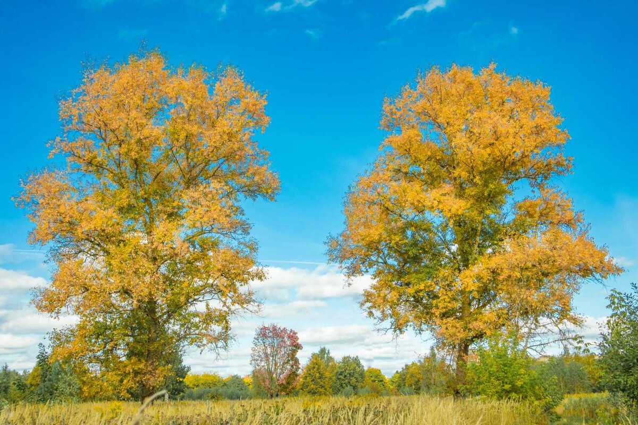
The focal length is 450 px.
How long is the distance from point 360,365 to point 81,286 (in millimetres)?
60767

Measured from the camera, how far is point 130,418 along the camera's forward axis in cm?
527

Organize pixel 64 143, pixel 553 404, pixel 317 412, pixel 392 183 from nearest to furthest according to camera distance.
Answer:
pixel 317 412 → pixel 553 404 → pixel 64 143 → pixel 392 183

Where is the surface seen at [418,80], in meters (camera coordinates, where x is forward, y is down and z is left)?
(22.80, -6.66, -5.00)

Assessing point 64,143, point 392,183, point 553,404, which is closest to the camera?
point 553,404

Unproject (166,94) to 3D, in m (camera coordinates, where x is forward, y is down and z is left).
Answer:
(18.83, -4.90, 6.36)

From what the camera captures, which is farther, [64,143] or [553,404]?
[64,143]

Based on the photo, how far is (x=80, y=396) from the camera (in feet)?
53.6

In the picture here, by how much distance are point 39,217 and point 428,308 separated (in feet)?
51.6

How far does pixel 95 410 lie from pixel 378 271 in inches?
615

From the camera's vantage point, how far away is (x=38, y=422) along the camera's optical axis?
474cm

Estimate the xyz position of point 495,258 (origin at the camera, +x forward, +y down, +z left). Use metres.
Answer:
(17.22, 1.77, -6.73)

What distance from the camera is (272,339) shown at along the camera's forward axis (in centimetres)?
4169

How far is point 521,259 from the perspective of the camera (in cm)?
1725

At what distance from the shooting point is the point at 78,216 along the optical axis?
50.5 feet

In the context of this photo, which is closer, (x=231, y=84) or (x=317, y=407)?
(x=317, y=407)

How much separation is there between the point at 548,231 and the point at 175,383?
32088mm

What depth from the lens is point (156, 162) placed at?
1872cm

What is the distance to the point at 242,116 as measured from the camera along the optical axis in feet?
60.6

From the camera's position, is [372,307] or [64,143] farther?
[372,307]

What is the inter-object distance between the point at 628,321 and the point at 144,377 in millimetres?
14248

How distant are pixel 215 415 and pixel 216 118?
15052 millimetres

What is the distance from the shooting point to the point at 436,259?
67.2ft
